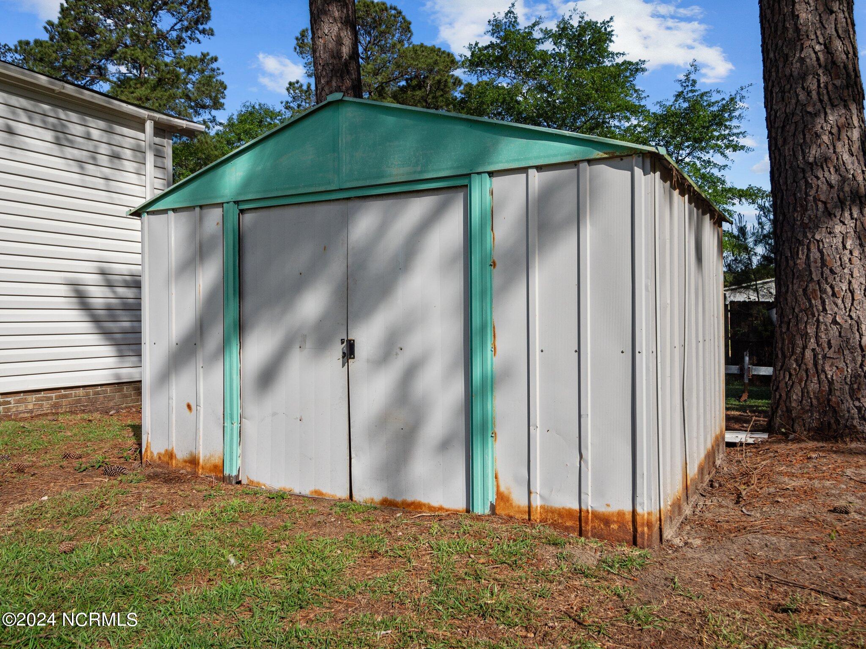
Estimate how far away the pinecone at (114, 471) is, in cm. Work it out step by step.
Edges: (102, 471), (129, 471)
Physical size ≈ 15.5 cm
Size in the image = 129 − 102 = 27 px
Focal length ≈ 700 px
Distance = focal length × physical size ÷ size in the image = 700 × 15.5 ÷ 27 = 401.9 cm
